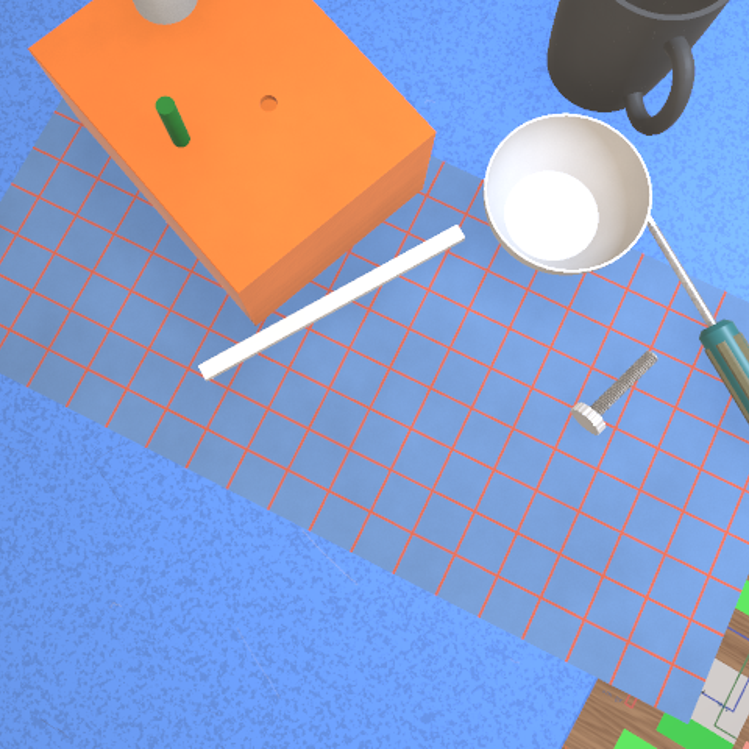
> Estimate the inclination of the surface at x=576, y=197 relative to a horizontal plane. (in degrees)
0
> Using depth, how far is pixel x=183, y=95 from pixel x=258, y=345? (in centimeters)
13.2
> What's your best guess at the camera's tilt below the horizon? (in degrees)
81
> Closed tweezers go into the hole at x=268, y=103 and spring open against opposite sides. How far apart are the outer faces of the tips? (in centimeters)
0.9
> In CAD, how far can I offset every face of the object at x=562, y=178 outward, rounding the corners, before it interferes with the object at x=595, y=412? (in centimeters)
5.4
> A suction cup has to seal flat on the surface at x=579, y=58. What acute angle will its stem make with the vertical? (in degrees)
86
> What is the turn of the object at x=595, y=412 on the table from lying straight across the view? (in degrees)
44
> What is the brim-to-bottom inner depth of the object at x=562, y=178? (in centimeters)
3.3
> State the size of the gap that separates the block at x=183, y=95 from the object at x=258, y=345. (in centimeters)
0.5
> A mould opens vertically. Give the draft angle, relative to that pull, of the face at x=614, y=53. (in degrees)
2
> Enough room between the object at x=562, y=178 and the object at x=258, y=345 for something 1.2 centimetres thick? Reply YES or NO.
YES
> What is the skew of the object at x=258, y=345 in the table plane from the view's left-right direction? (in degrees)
30
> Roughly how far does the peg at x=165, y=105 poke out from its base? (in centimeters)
3.2
